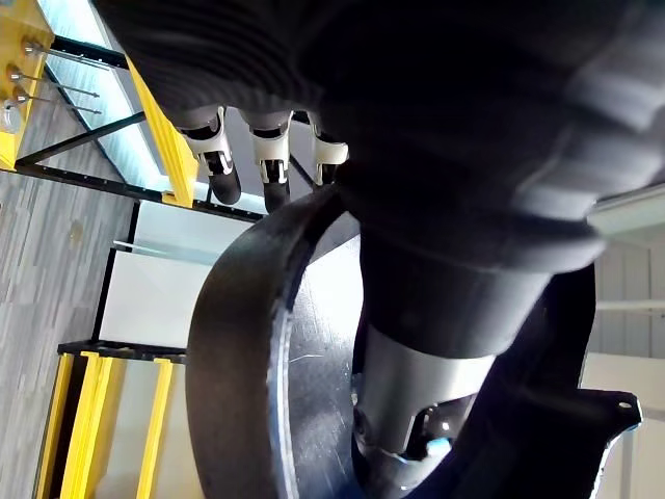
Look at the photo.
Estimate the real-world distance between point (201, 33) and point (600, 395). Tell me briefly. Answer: My estimate is 231 mm.
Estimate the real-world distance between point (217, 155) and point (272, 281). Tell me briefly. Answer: My estimate is 85 mm.
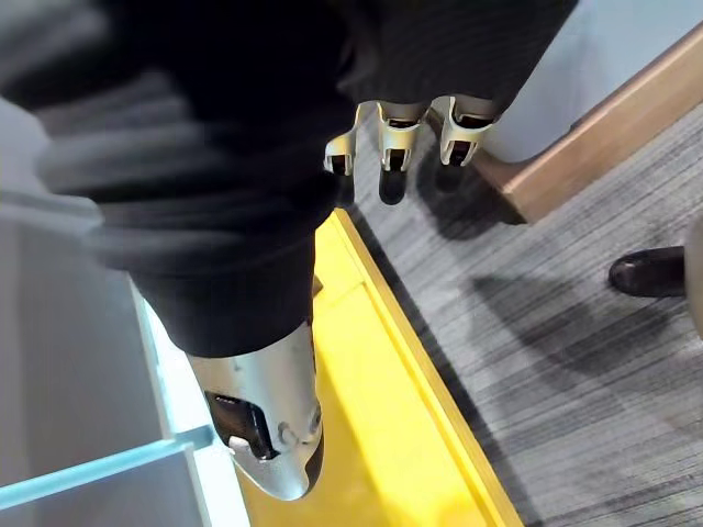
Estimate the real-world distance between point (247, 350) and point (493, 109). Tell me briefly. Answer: My estimate is 104 mm.
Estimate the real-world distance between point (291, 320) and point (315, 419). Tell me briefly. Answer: My estimate is 35 mm.
